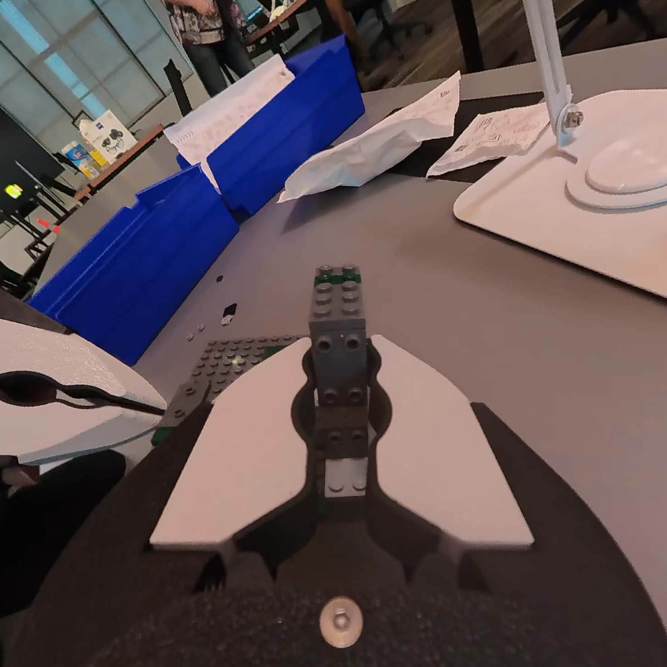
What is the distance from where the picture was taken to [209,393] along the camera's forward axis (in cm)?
19.0

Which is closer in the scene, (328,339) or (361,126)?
(328,339)

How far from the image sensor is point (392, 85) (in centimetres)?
312.1

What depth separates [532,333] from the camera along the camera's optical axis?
21.5cm

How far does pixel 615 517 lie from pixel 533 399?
63mm

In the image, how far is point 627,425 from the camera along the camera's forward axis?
0.524ft

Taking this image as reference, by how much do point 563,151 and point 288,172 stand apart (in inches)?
16.33

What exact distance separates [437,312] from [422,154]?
258 millimetres

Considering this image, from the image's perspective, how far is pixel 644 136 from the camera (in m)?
0.257

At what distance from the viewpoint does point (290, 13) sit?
2.711 m

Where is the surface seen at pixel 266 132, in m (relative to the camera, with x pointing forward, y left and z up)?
(0.566, 0.096, 0.287)

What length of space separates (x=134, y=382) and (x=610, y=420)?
0.226 meters

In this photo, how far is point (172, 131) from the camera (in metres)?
0.690

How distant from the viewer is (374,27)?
171.83 inches

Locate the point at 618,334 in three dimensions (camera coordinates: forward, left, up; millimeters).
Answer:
(189, -150, -2)

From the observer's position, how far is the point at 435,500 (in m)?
0.067

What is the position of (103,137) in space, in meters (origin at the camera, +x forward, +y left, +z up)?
(2.588, 1.514, 1.270)

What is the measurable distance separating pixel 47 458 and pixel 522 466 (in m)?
0.183

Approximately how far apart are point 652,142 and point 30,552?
0.557 meters
